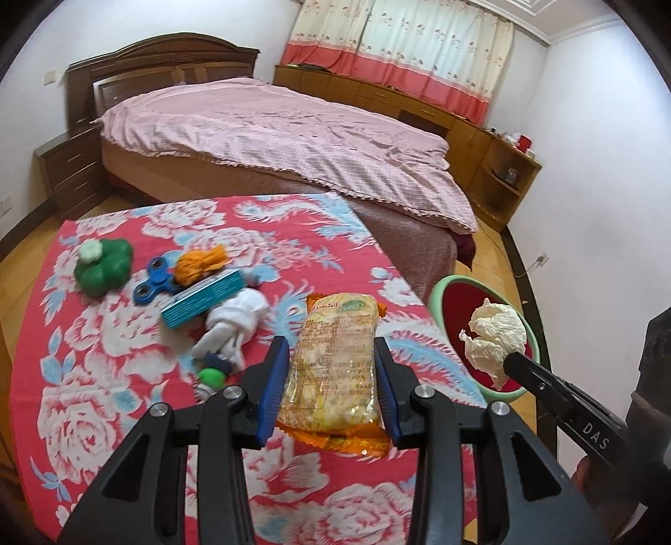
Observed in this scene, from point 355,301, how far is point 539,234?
199.8cm

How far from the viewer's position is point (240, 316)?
0.22m

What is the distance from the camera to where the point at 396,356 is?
0.27 metres

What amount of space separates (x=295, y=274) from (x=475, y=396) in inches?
10.61

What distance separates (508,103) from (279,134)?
300.3 cm

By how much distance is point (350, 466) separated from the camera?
178 millimetres

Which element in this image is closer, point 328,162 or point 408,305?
point 408,305

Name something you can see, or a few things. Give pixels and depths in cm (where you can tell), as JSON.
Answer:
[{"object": "green toy", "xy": [105, 268]}, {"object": "snack packet", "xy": [336, 356], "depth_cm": 11.0}, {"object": "bed", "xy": [273, 138], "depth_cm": 81.4}, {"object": "sock", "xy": [235, 327], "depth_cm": 21.6}, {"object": "blue spinner", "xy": [157, 279], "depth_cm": 24.9}, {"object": "teal box", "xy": [201, 298], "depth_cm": 21.4}]

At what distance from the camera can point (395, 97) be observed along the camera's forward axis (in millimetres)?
2318

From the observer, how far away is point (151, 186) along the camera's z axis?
3.083 feet

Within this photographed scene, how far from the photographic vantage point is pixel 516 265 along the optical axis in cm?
162.6

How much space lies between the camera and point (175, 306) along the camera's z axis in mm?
198

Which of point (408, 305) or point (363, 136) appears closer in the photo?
point (408, 305)

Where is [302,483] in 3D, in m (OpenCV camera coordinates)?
(-0.025, 0.167, 0.160)

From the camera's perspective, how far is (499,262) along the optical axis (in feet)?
5.56

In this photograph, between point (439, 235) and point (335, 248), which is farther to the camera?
point (439, 235)

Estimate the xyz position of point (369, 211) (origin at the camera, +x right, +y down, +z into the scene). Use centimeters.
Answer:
(10.7, -19.3, 72.8)

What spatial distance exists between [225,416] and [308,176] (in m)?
0.76
